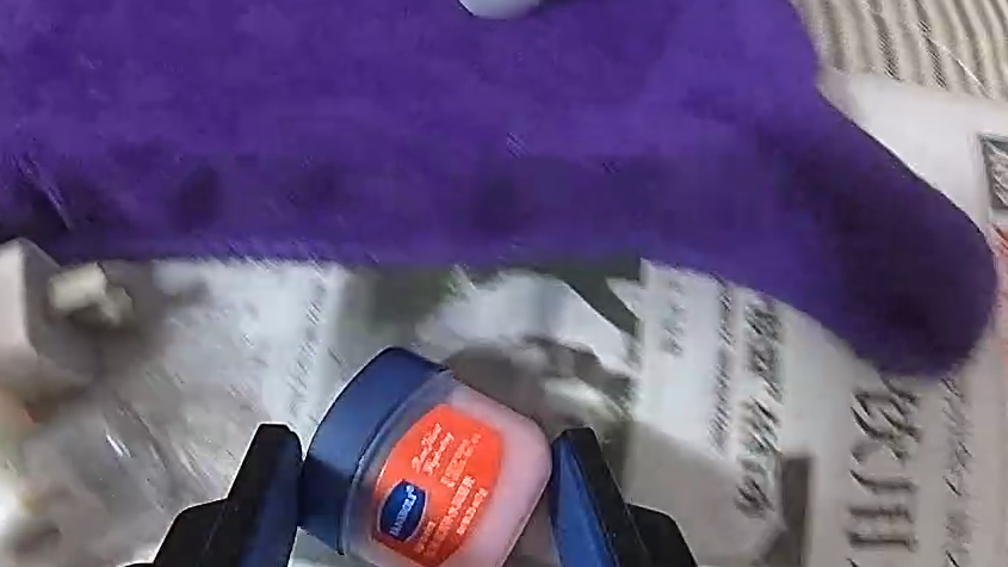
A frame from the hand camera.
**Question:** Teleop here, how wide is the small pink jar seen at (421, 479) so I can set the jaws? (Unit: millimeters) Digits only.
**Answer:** 35

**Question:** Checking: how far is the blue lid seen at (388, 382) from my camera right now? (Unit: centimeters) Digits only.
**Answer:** 11

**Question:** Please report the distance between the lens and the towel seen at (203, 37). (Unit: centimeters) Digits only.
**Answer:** 18

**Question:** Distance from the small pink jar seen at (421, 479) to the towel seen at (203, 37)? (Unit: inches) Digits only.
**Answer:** 5

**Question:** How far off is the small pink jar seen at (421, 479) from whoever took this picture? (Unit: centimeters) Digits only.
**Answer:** 10

